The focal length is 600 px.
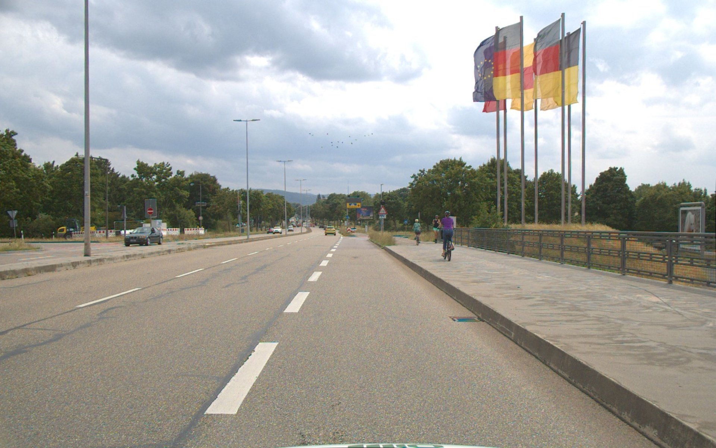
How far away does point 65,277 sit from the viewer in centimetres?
1536

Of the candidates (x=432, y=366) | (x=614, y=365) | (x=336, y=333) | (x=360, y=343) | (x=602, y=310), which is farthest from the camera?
(x=602, y=310)

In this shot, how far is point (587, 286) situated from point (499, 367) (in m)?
6.56

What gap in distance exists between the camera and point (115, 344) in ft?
25.0

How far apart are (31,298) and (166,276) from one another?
5026 mm

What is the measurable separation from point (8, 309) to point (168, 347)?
180 inches

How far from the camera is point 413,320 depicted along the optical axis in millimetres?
9939

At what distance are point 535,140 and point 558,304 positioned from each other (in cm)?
5618

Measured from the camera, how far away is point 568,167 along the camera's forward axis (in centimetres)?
6123

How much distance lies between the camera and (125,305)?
1108cm

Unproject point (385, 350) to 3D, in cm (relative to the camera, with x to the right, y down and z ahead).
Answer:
(27, 154, 747)

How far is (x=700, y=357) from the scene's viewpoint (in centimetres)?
612

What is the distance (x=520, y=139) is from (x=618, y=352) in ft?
170

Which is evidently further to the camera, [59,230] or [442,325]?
[59,230]

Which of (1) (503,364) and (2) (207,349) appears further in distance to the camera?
(2) (207,349)

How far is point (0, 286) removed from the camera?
518 inches

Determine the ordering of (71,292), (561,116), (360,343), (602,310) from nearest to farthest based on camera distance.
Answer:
1. (360,343)
2. (602,310)
3. (71,292)
4. (561,116)

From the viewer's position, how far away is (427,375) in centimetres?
629

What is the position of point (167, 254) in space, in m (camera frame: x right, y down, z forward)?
(-8.48, 1.40, 26.05)

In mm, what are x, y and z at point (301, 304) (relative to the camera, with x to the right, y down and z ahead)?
(-1197, 1550, 11618)

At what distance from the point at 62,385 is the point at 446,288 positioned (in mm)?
9622

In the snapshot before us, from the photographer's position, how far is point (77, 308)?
1046 cm

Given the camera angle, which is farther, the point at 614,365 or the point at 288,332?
the point at 288,332
